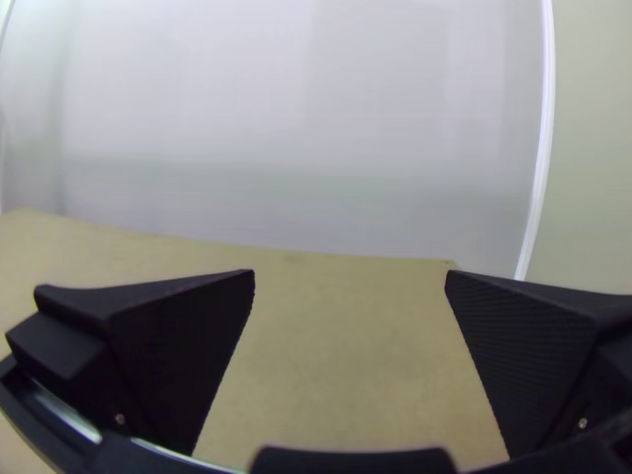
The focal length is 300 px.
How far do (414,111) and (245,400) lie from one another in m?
0.581

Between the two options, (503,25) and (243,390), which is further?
(503,25)

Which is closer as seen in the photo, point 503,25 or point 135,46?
point 503,25

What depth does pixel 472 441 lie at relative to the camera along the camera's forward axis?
176mm

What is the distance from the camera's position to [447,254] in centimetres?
65.9

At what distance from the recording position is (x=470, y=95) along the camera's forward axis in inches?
21.14

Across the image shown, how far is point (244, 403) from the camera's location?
22.4cm

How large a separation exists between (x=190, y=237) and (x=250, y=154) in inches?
9.56

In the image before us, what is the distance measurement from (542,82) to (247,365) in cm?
82.0

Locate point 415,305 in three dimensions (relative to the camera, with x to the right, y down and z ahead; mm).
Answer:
(134, 98, 393)

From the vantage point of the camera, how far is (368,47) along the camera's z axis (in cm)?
51.9

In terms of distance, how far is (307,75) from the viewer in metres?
0.546

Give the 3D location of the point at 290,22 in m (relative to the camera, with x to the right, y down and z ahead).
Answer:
(-0.068, -0.438, 0.509)

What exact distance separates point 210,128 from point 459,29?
0.591 m

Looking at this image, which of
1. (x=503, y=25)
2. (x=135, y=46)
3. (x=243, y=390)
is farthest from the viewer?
(x=135, y=46)

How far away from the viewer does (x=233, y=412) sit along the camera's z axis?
21.2 cm

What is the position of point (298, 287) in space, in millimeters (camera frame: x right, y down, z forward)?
(-27, 74, 436)

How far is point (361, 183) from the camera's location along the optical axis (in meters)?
0.613

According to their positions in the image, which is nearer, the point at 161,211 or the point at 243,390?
the point at 243,390

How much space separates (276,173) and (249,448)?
521 millimetres

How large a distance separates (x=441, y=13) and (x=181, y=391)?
72.7cm

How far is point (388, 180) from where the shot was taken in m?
0.608

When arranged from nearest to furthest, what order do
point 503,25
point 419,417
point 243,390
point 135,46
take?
point 419,417
point 243,390
point 503,25
point 135,46
